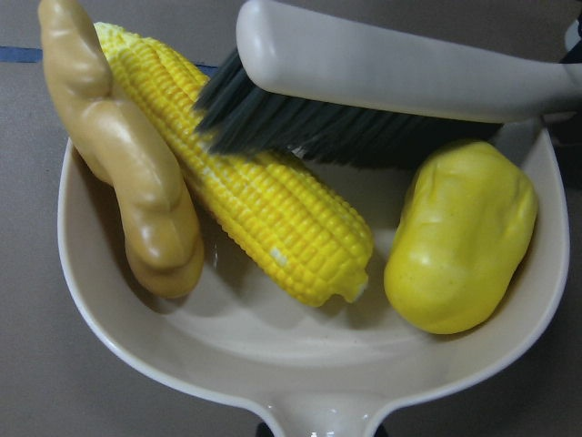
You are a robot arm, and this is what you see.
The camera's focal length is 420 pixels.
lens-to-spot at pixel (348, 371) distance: 19.3 cm
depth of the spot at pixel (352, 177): 22.6 cm
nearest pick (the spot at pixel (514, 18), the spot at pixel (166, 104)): The spot at pixel (166, 104)
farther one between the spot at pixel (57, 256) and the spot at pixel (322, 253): The spot at pixel (57, 256)
